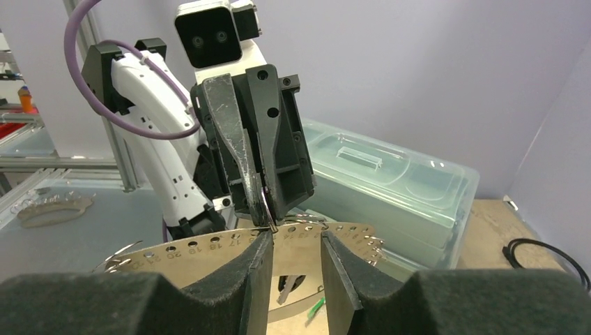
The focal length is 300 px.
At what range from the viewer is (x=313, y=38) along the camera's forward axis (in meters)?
0.649

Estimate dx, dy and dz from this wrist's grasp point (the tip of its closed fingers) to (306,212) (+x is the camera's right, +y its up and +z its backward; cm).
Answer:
(1.3, -5.1, -42.6)

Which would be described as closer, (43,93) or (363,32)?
(363,32)

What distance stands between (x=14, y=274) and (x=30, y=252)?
54 mm

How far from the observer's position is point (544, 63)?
2.207ft

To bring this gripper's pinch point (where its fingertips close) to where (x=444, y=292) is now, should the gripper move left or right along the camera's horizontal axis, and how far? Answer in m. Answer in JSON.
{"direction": "right", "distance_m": 0.017}

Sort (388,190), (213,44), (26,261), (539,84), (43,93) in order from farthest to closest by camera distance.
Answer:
(43,93), (539,84), (26,261), (388,190), (213,44)

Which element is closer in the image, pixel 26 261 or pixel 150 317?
pixel 150 317

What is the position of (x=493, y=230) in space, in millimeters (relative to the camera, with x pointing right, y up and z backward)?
(463, -142, -724)

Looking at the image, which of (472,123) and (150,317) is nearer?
(150,317)

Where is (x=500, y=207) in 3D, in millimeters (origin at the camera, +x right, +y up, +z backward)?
(535, -96, -805)

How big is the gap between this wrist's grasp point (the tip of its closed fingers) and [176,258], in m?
0.063

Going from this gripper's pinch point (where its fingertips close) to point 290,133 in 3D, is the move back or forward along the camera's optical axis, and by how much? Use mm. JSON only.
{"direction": "forward", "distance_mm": 72}

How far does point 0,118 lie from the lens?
1.181 m

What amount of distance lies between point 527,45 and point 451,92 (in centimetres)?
17.4

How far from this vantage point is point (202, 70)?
23.9 cm

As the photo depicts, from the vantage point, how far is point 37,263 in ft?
1.921

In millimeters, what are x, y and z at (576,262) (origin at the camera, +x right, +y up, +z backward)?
(592, -194, -644)

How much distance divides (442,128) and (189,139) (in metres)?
0.635

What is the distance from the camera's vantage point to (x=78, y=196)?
29.82 inches

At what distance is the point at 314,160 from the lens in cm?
55.5

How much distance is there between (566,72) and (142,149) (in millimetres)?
896

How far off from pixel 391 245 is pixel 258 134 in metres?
0.394

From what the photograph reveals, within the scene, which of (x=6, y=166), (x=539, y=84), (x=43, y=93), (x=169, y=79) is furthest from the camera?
(x=6, y=166)

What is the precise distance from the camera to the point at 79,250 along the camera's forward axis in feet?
2.031

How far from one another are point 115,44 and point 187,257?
0.359 meters

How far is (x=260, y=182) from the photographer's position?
0.164 metres
